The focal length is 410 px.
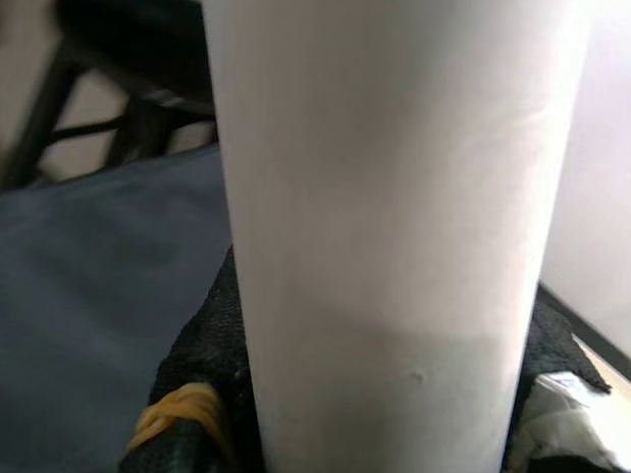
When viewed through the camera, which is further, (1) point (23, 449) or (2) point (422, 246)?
(1) point (23, 449)

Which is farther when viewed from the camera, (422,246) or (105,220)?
(105,220)

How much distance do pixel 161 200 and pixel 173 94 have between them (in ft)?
0.777

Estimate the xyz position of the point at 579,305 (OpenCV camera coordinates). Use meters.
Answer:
(0.414, 0.108, 0.641)

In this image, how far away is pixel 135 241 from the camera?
0.821ft

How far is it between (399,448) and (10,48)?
872 mm

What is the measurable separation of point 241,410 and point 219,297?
19 mm

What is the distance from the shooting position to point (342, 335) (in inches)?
2.21

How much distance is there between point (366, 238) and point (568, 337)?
40 mm

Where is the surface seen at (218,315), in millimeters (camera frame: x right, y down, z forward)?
(-15, 12, 66)

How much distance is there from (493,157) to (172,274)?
0.752 feet

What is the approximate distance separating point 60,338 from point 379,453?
7.16 inches

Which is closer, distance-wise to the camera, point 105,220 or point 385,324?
point 385,324

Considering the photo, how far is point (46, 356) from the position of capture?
0.181m

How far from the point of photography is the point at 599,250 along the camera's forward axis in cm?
60.4

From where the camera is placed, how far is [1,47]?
0.667 m

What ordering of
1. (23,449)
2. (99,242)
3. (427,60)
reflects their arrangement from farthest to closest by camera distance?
(99,242) → (23,449) → (427,60)

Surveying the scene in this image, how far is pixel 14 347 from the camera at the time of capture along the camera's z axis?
177 mm

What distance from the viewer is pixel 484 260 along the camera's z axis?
54mm

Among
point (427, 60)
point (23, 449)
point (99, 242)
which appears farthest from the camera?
point (99, 242)

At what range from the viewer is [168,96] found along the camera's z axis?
1.526 feet

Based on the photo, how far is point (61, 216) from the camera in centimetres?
23.3

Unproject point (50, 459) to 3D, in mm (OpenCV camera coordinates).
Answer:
(-101, 85, 159)
